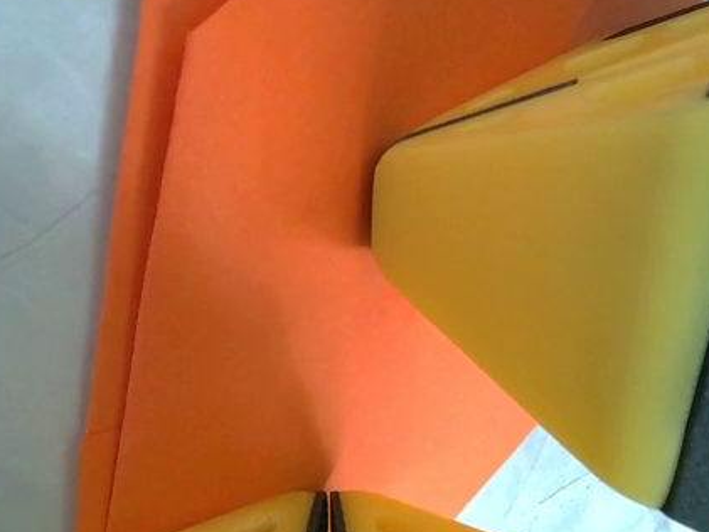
How far apart are the spot at pixel (607,524) and the spot at pixel (401,310) in real space, point to point (m)? Answer in JSON.
=> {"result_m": 0.116}
How much distance separates the camera from the orange paper plane at pixel (280,204) (m)? Answer in JSON.
=> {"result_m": 0.071}
Looking at this photo, what's the depth of the spot at pixel (607,524) (m)? Answer in JSON.
=> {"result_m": 0.171}
The spot at pixel (666,379) further away than the spot at pixel (401,310)? Answer in JSON.
=> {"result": false}
Report the depth value at the spot at pixel (509,162). Report lengths in m. Answer in JSON.
=> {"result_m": 0.058}
Give me the range from the camera to the spot at pixel (145,165). Report lengths in m. Answer in JSON.
=> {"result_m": 0.060}
